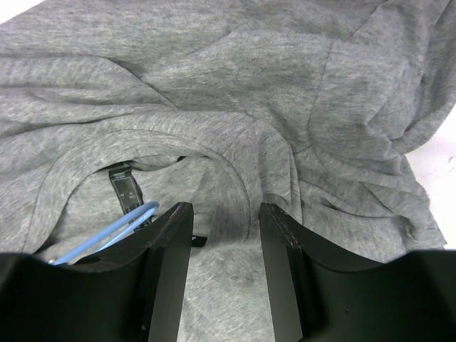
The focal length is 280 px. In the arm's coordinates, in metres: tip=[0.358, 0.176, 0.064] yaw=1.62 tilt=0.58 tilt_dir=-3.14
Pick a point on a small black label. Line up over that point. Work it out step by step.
Small black label: at (127, 189)
Spot straight below the gripper: (225, 197)
Gap right in the picture ~ -0.062 m
Gap up in the picture ~ 0.000 m
Picture right, in the arm's axes = (cos(yaw), sin(yaw)) = (cos(1.62), sin(1.62)) = (-0.049, 0.999)
Picture up, in the arm's axes = (-sin(yaw), cos(yaw)) = (-0.999, -0.049)
Move = gap right * picture right + gap up * picture up = -0.062 * (-0.049, 0.999) + 0.000 * (-0.999, -0.049) = (0.003, -0.062) m
Goal = tip + move = (0.358, 0.176) + (0.003, -0.062) = (0.361, 0.114) m
Length of the move = sqrt(0.003**2 + (-0.062)**2) = 0.062 m
Lined up to begin with (within 0.02 m)? 0.062 >= 0.02, so no
